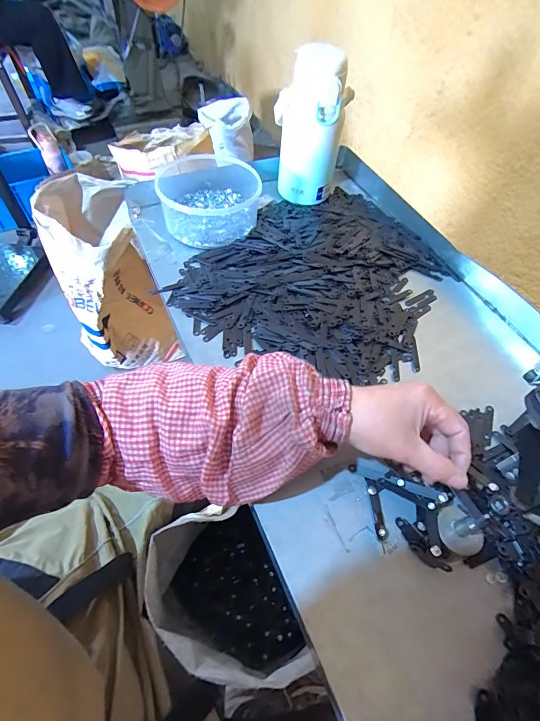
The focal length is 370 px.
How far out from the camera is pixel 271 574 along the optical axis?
0.63 metres

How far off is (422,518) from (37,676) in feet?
1.00

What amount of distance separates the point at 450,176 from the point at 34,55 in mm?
2173

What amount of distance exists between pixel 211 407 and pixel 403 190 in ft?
5.02

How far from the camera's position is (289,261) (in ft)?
1.72

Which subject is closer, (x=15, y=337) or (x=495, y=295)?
(x=495, y=295)

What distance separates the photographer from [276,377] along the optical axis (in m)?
0.31

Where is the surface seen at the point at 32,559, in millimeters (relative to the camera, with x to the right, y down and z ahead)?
(-279, 233, 432)

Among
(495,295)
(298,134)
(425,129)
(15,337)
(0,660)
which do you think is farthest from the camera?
(15,337)

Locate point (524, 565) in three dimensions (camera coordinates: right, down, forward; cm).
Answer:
(21.5, 17.3, 31.2)

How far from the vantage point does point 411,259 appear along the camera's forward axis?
21.29 inches

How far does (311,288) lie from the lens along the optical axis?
0.48 meters

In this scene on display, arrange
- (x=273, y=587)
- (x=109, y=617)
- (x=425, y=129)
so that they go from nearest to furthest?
(x=109, y=617), (x=273, y=587), (x=425, y=129)

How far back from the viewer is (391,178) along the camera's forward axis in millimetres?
1528

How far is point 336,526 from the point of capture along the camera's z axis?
1.083 feet

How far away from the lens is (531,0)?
970 mm

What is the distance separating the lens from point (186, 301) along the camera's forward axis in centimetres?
48.0

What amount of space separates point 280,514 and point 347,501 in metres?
0.06

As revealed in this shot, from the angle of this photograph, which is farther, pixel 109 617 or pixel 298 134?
pixel 298 134

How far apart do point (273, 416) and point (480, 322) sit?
0.34m

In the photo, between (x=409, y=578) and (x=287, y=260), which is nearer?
(x=409, y=578)

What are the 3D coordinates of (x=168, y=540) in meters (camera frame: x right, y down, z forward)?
(-0.151, 0.266, 0.547)

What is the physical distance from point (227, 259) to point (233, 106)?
1930mm
